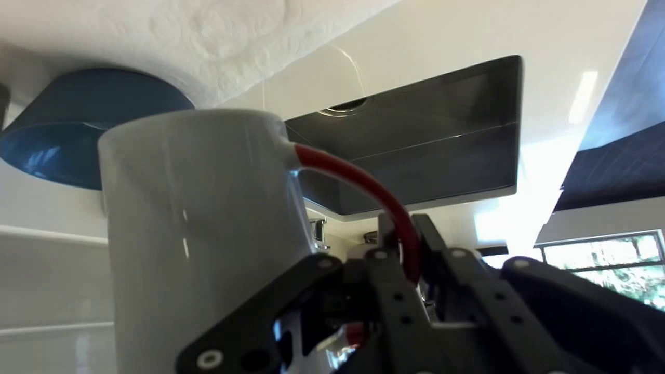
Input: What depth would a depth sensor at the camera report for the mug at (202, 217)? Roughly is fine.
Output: I'd estimate 0.13m.
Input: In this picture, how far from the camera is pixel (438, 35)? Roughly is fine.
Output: About 0.30m from the camera.
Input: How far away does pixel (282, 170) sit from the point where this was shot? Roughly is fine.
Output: I'd estimate 0.14m.
